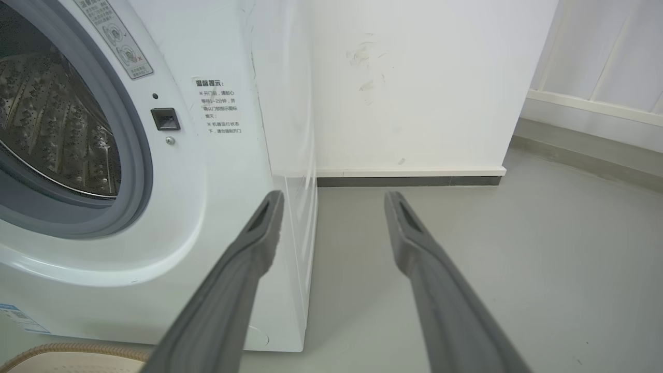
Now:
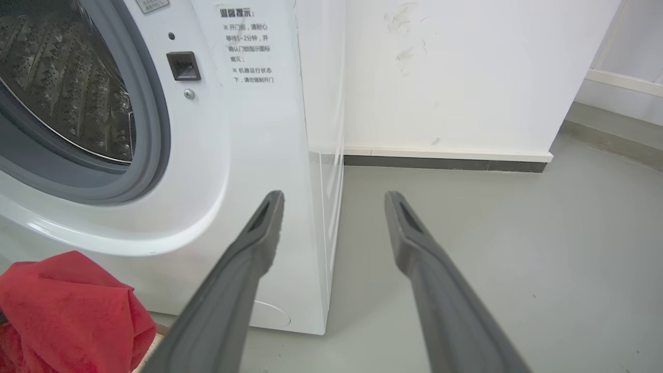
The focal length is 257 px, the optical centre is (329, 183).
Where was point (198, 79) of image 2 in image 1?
[178, 128]
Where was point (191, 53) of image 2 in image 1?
[172, 109]
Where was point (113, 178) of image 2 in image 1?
[96, 213]
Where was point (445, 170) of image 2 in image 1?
[412, 187]
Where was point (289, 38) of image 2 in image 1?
[252, 100]
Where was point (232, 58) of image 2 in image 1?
[206, 115]
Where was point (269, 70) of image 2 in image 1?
[237, 124]
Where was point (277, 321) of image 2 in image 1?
[256, 341]
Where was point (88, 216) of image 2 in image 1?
[70, 250]
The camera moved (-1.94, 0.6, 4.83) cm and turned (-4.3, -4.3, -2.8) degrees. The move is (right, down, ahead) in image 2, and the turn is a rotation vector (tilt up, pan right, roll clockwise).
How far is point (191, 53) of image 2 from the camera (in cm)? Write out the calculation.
In image 1: (172, 109)
Lens distortion: small
Without the rotation = (172, 109) rotated by (4.3, 4.3, 2.8) degrees = (198, 84)
Shift in y = 84 - 53 = 31 px
Pixels from centre = 84 - 183 = -99 px
Depth = (focal length * move down - pixels from centre * move ahead) / shift = (257 * 0.6 - (-99) * 4.83) / 31 = (154.2 - (-478.17)) / 31 = 632.37 / 31 = 20.4 cm
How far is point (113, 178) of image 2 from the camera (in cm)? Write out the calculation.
In image 1: (96, 213)
Lens distortion: too large to triangulate
Estimated depth ≈ 34.1 cm
